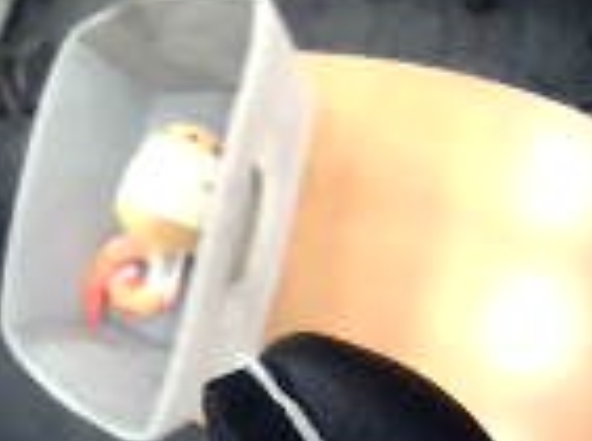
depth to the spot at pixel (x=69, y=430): 118.8 cm.
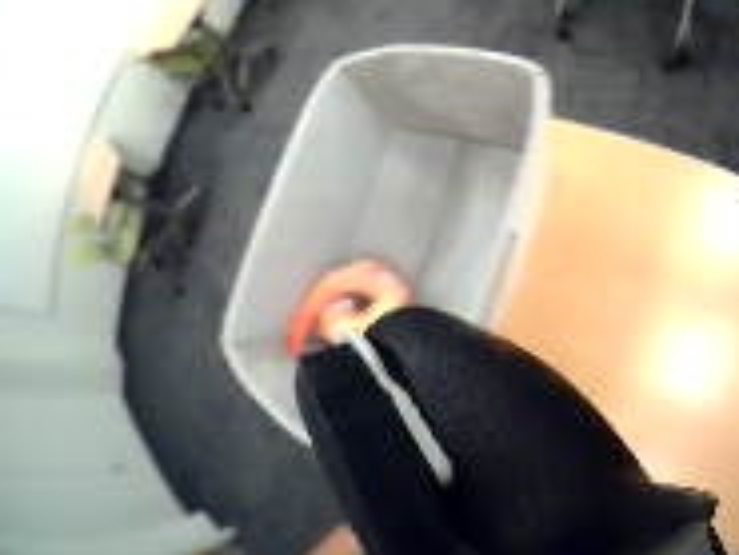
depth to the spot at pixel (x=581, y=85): 87.9 cm.
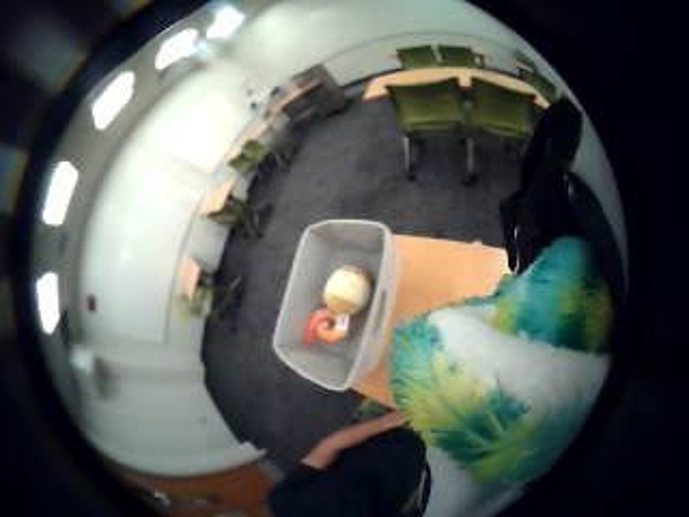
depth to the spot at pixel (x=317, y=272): 49.3 cm.
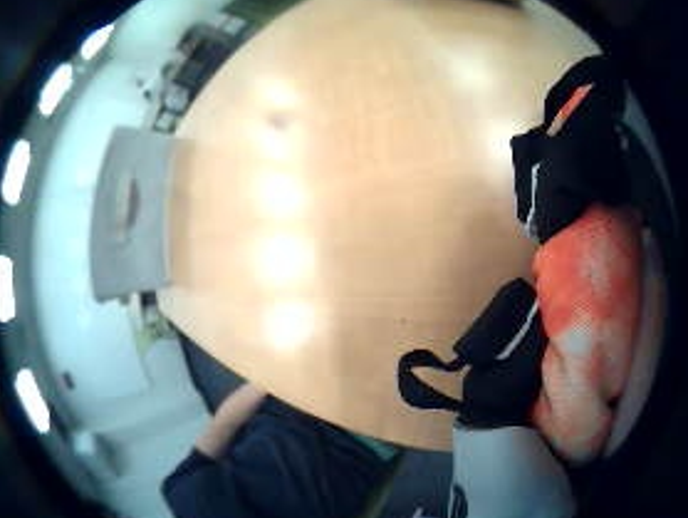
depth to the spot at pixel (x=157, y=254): 23.7 cm.
